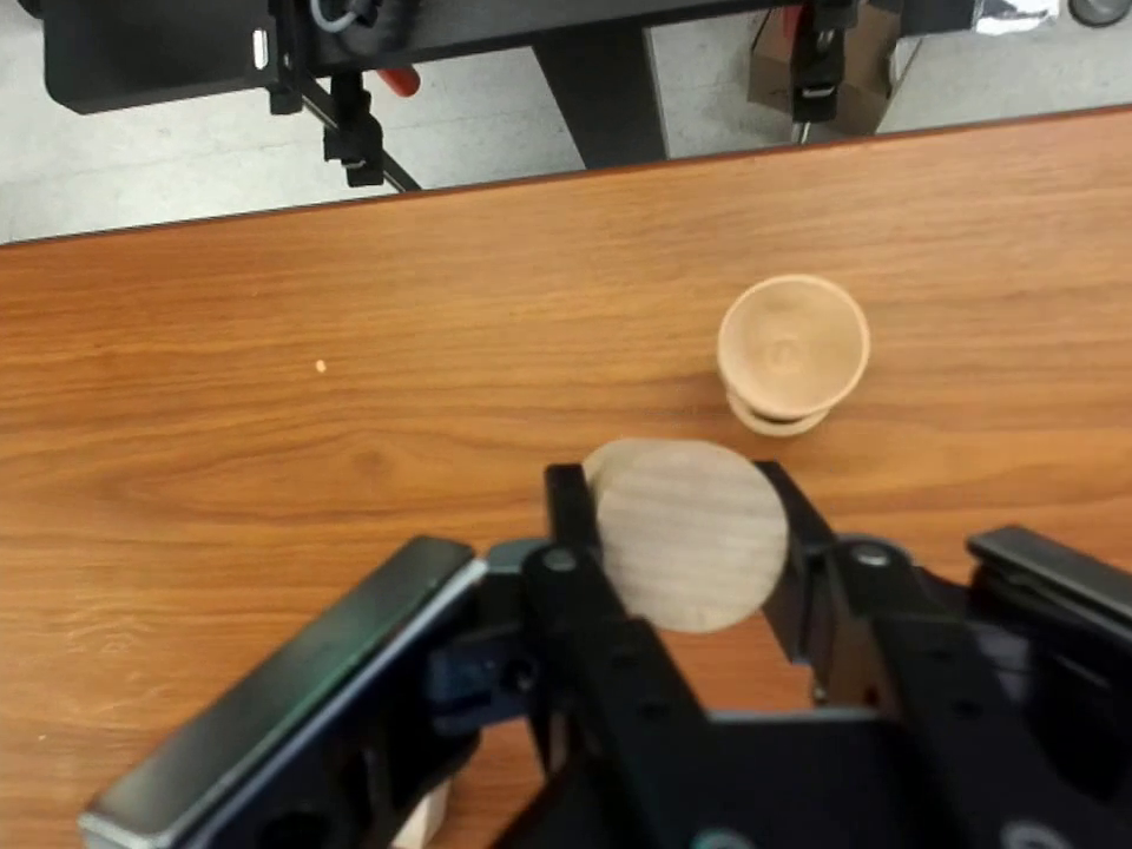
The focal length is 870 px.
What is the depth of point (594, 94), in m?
0.701
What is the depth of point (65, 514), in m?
0.414
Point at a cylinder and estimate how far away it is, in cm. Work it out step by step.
Pixel: (693, 540)
Edge pixels: (673, 439), (715, 631)
Size in the image = sqrt((715 - 673)^2 + (631 - 439)^2) = 197 px
Real size: about 3.1 cm
Depth = focal length * real size / size in the image = 870 * 3.1 / 197 = 13.7 cm
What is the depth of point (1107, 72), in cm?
100.7
